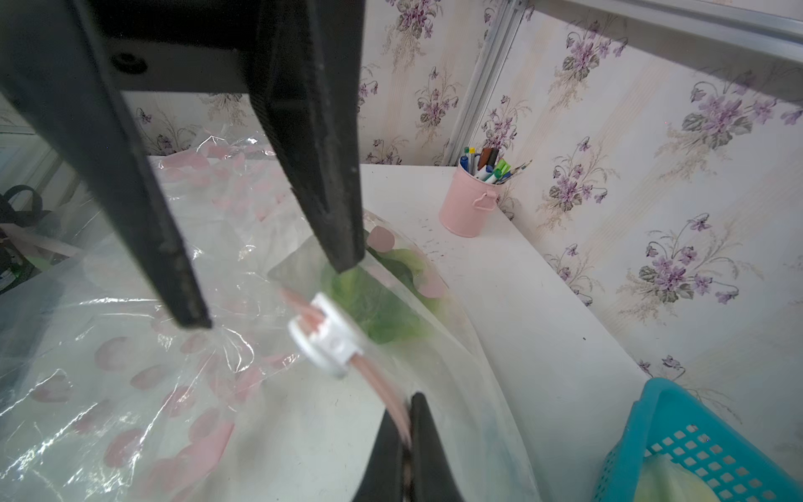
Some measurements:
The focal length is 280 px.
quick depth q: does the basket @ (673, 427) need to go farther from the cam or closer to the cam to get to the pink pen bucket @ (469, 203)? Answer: Farther
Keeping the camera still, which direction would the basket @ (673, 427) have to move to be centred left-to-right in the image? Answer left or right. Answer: Left
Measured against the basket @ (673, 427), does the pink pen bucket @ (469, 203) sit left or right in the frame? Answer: Left
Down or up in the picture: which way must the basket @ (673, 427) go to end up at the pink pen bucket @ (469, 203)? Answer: Up
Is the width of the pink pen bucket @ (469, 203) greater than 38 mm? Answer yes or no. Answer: Yes
